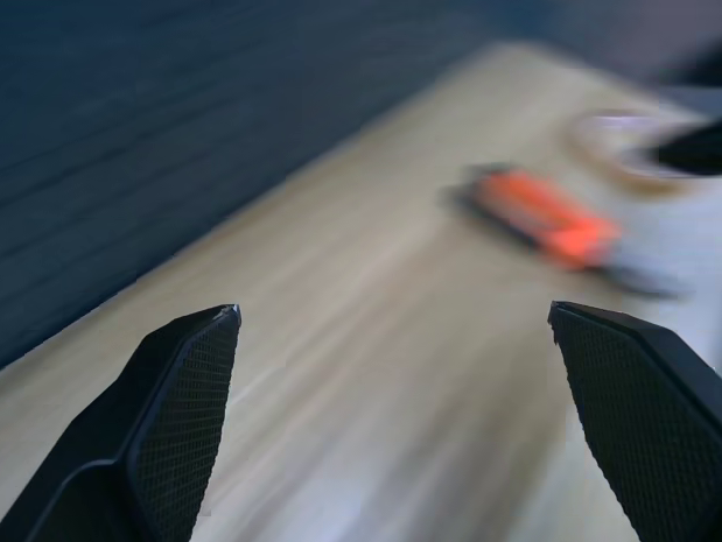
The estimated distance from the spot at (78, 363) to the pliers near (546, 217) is 30.7 centimeters.
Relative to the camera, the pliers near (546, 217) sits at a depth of 33.2 centimeters.
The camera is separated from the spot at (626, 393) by 7.6 centimeters.
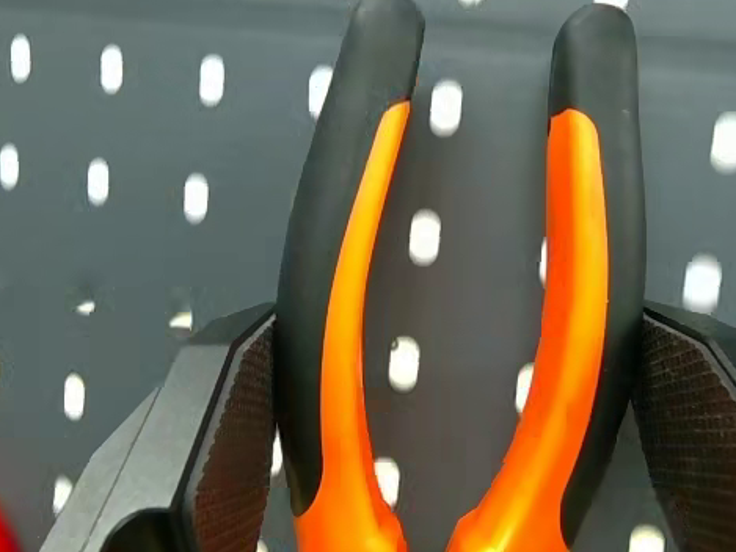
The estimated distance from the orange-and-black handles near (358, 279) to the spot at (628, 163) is 4.1 centimeters.
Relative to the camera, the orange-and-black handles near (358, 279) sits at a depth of 8.4 centimeters.
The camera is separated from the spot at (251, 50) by 11.7 centimeters.
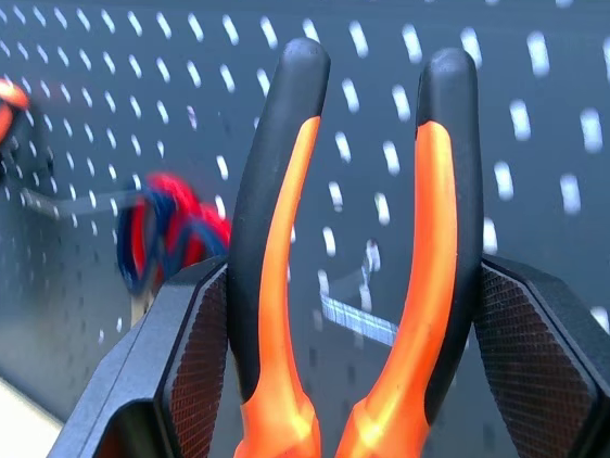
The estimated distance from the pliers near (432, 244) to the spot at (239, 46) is 13.7 centimeters.
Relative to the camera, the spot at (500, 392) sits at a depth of 8.0 centimeters.
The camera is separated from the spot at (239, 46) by 17.9 centimeters.
